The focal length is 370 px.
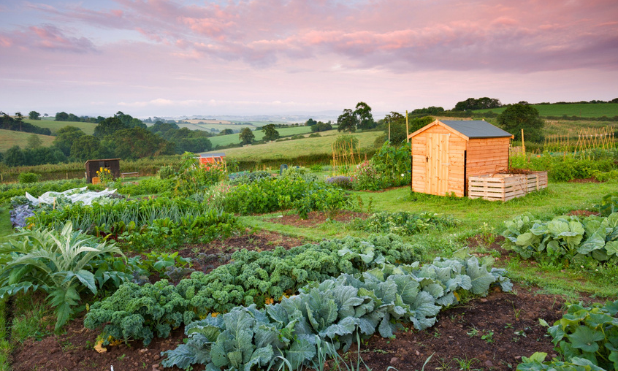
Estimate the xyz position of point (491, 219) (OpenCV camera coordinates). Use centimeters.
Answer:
(376, 70, 777)

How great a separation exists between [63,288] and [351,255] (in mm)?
2847

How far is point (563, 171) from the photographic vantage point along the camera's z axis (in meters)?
13.3

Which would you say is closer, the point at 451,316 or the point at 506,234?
the point at 451,316

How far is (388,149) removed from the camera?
13.7m

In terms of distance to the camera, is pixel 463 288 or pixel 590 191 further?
pixel 590 191

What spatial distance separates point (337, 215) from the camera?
8.02 m

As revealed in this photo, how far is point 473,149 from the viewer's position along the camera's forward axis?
10.4m

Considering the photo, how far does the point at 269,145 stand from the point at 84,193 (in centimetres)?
3645

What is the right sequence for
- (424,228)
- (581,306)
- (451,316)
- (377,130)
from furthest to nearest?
(377,130) > (424,228) > (451,316) > (581,306)

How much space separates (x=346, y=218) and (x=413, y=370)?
550cm

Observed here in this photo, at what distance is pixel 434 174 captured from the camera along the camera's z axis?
36.4ft

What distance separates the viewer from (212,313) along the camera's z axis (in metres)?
3.12

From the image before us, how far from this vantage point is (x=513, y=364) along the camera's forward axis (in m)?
2.35

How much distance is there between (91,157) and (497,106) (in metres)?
52.4

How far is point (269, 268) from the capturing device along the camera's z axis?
3.70 metres

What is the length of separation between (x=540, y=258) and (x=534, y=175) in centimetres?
688

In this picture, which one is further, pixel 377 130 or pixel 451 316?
pixel 377 130

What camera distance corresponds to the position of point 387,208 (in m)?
9.82

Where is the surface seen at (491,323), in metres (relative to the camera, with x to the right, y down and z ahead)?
(1.41, 1.08, 2.94)

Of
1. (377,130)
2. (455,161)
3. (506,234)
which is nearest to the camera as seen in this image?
(506,234)

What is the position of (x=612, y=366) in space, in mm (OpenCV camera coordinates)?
(1750, 1045, 2219)

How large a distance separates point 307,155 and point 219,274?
91.7ft
